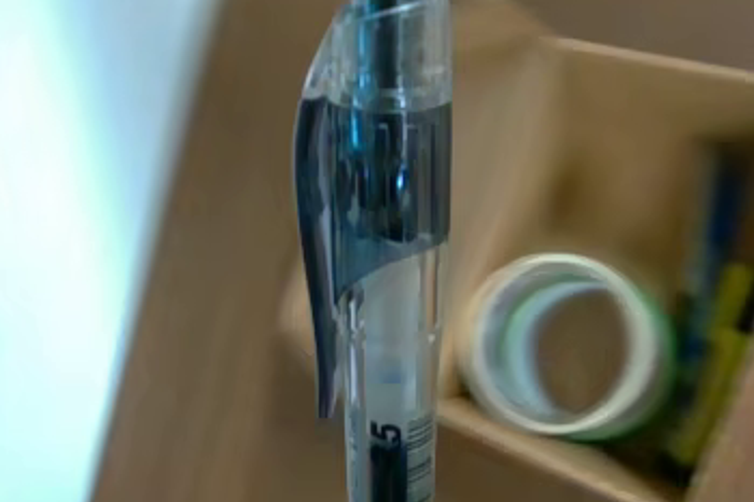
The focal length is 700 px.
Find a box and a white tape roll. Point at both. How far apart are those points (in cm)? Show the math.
Box: pixel (584, 117), depth ≈ 41.2 cm
White tape roll: pixel (546, 279), depth ≈ 37.1 cm
Gap across the image ≈ 10.3 cm
Depth gap = 41.2 − 37.1 = 4.1 cm
Distance = √(gap across the image² + depth gap²) = √(10.3² + 4.1²) = 11.1 cm
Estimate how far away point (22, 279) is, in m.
0.482
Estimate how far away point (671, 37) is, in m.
0.409
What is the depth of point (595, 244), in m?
0.419
